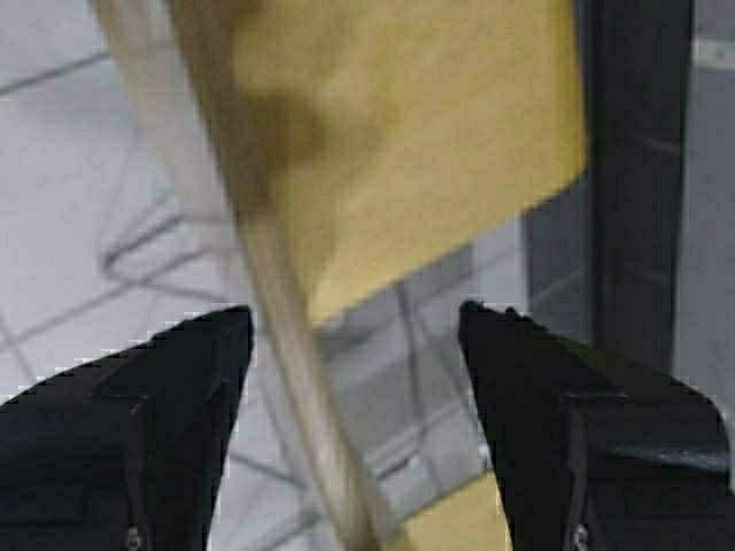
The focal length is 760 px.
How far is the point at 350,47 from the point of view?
604mm

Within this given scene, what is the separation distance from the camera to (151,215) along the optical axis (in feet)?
3.322

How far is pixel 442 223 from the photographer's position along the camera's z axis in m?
0.719

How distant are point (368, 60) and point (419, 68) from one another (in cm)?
5.2

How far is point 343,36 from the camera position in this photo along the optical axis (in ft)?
1.962

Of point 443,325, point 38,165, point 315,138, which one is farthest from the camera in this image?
point 443,325

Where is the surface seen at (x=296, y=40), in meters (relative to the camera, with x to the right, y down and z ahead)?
(-0.055, -0.195, 0.579)

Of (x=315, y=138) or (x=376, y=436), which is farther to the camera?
(x=376, y=436)

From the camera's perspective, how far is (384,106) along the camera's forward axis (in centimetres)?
64.1

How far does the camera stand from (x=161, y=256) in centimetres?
104.6

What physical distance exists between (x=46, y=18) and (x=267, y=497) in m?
0.828

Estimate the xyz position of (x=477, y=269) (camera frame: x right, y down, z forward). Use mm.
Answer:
(192, -50, 1358)

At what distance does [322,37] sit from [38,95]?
1.482ft

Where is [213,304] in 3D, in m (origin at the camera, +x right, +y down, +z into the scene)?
(-0.232, 0.012, 1.128)

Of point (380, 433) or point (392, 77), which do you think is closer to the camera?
point (392, 77)

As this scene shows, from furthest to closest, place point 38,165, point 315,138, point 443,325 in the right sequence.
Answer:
point 443,325
point 38,165
point 315,138

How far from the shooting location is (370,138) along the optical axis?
2.121ft

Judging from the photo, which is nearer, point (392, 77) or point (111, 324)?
point (392, 77)

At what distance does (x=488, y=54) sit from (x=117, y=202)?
536 mm

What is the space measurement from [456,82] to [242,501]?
2.864 feet

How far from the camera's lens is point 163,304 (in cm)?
107.8

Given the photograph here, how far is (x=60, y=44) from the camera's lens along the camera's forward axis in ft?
2.858

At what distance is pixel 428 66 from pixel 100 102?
0.466 meters
